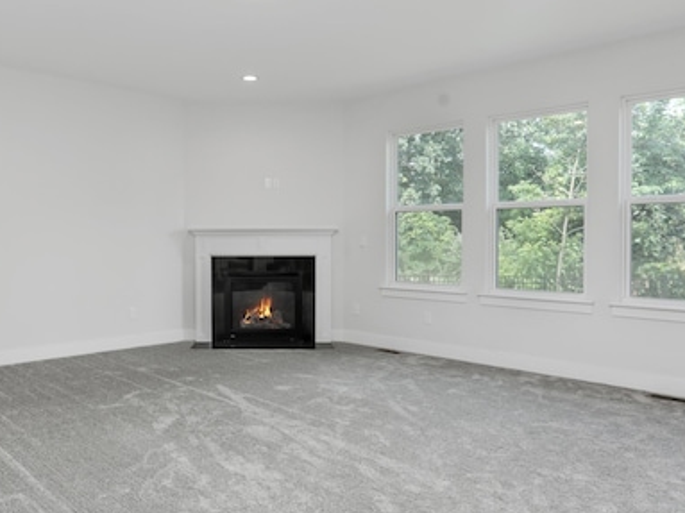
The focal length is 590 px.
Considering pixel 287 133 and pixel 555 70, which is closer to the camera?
pixel 555 70

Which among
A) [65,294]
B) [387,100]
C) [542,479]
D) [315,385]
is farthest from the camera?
[387,100]

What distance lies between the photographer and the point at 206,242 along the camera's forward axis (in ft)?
20.0

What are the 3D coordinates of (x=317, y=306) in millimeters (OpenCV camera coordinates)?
(-287, 524, 6212)

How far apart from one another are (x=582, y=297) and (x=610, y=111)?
146 centimetres

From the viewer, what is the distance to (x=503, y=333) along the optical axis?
540cm

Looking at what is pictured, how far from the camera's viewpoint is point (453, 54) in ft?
16.3

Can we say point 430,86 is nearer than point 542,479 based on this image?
No

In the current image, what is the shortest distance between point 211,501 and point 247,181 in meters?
4.39

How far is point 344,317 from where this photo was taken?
21.5ft

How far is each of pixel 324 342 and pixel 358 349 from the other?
1.43 ft

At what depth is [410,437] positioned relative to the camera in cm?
336

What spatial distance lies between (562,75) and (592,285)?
5.61 ft

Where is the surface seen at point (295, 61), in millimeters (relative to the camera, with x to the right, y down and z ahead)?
(-408, -1650, 4941)

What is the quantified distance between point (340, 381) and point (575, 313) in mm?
1971

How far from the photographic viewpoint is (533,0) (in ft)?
12.8

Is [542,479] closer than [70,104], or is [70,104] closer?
[542,479]

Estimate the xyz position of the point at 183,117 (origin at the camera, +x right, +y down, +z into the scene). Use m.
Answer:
(-1.76, -1.53, 6.25)

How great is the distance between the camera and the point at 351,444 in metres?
3.19

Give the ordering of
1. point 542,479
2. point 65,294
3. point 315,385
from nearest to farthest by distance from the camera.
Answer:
1. point 542,479
2. point 315,385
3. point 65,294

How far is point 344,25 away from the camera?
13.7ft

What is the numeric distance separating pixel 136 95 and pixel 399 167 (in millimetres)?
2821

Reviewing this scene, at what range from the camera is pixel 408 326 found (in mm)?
6012
